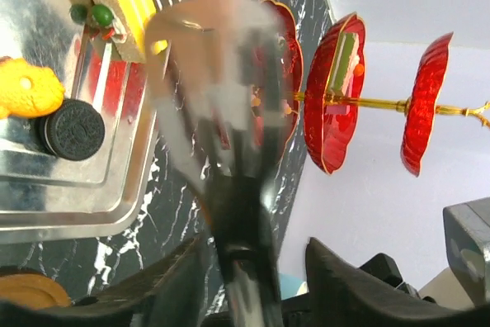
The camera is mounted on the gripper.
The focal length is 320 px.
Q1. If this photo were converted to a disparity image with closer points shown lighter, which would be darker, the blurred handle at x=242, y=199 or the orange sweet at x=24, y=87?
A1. the orange sweet

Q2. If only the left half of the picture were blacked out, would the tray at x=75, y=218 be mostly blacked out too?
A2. yes

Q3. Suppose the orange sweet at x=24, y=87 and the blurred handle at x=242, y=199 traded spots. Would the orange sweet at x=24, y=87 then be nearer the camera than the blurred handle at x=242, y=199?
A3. yes

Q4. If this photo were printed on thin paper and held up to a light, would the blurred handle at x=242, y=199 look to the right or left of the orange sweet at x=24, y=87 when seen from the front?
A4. right

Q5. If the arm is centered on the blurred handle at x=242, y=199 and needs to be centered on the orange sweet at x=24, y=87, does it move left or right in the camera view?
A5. left

